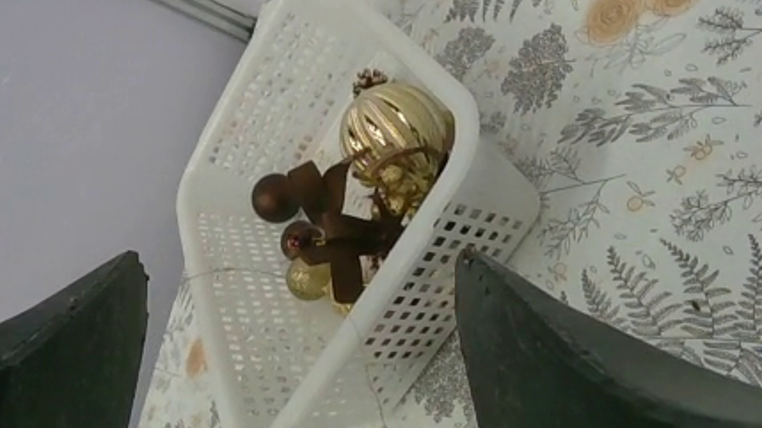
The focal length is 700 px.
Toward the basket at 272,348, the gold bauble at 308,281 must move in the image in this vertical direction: down.
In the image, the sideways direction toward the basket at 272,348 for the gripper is left.
